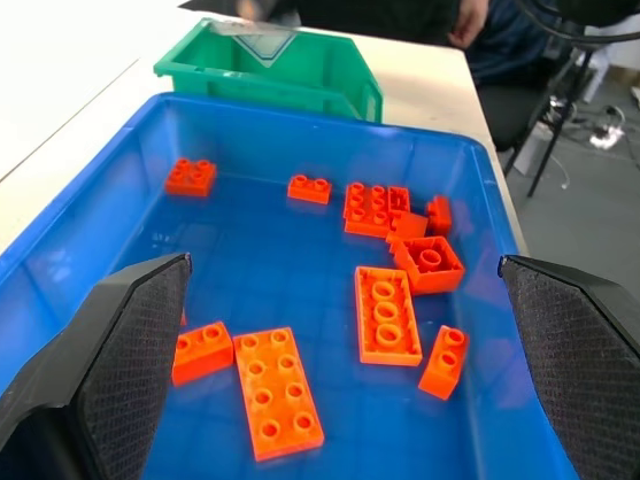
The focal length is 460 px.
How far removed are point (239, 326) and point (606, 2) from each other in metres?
0.35

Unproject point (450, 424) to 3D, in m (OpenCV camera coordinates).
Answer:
(0.061, 0.086, 0.213)

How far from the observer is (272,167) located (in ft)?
1.08

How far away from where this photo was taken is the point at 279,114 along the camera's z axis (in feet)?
1.00

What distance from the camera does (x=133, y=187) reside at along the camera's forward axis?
0.28 m

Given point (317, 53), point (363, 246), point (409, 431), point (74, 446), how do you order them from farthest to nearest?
point (317, 53), point (363, 246), point (409, 431), point (74, 446)

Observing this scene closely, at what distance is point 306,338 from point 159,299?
16.3 cm

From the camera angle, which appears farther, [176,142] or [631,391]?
[176,142]

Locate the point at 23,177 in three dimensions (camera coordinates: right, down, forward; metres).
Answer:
(-0.213, -0.045, 0.315)

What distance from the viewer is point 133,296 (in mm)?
72

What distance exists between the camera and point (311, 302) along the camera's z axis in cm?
25.5

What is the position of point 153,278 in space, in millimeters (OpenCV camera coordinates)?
(-30, 7, 80)

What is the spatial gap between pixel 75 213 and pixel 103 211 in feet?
0.09

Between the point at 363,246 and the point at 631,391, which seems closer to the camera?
the point at 631,391

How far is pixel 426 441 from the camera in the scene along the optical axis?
206mm

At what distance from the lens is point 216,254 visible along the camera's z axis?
0.899 feet

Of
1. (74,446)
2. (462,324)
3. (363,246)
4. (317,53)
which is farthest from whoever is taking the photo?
(317,53)

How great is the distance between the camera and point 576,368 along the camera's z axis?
75 millimetres

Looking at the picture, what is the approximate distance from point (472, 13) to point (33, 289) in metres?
0.88

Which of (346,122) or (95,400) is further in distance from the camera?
(346,122)

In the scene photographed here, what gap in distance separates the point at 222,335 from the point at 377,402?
80mm

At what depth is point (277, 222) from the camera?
30.2 centimetres

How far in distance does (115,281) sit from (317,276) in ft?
0.65
